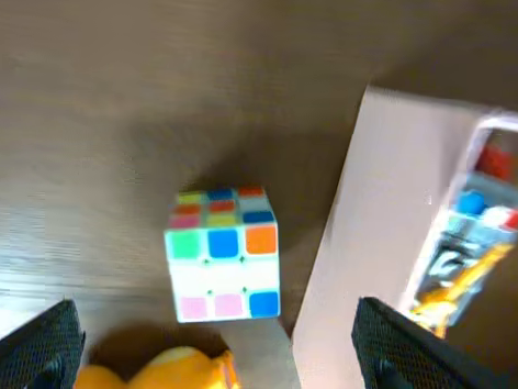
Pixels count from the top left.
(1) Measure how far the yellow duck toy at pixel [154, 371] is from the gripper's fingertips. Roughly is fine.
Solution: 17 centimetres
(2) how far ahead of the gripper tips is the colour cube at pixel [223, 257] along its axis
Roughly is fine.
Solution: 7 centimetres
